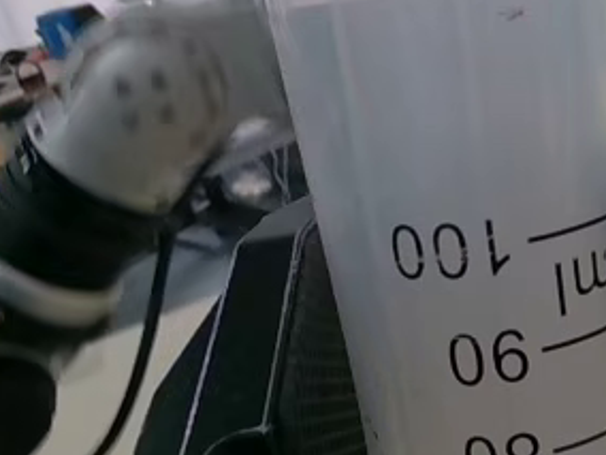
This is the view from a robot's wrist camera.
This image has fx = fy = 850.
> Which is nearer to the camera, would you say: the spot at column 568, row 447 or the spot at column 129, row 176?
the spot at column 568, row 447
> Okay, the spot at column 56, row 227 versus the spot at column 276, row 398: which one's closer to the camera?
the spot at column 276, row 398
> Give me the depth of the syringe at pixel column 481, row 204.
7.2 cm
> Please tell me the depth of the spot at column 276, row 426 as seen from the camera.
6.3 cm
